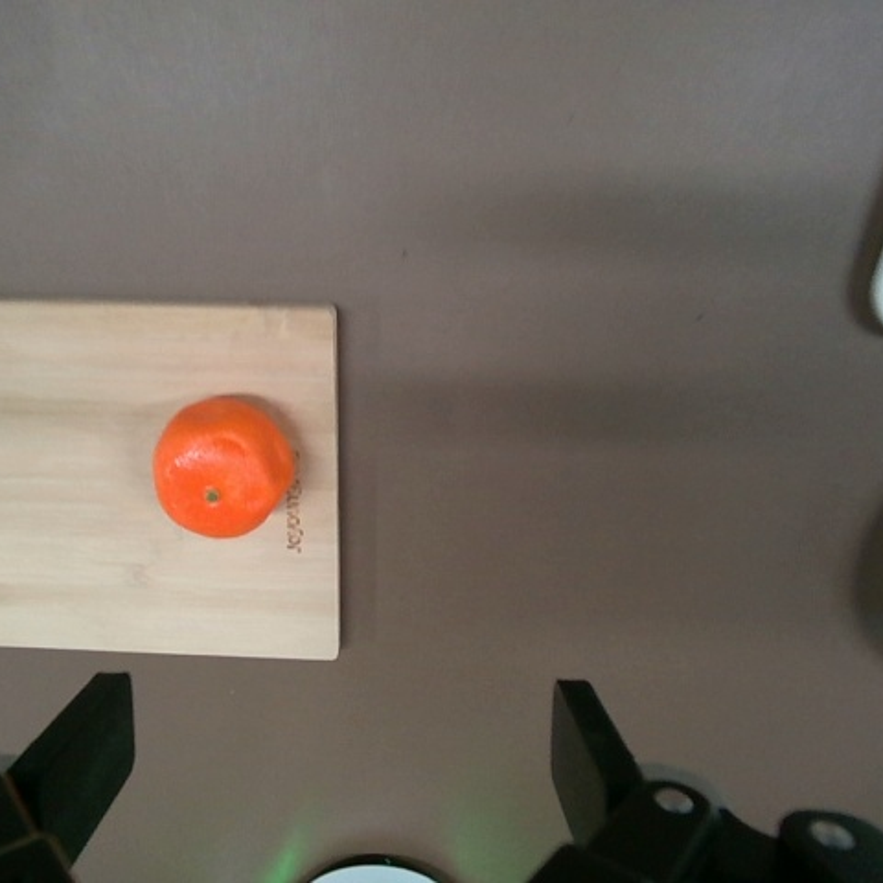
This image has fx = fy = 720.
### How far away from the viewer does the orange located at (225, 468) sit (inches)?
Close to 14.4in.

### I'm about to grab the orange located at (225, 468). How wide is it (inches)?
Looks like 2.8in.

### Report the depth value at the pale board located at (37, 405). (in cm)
Depth: 41.0cm.

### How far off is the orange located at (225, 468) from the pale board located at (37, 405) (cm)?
Close to 13.2cm.

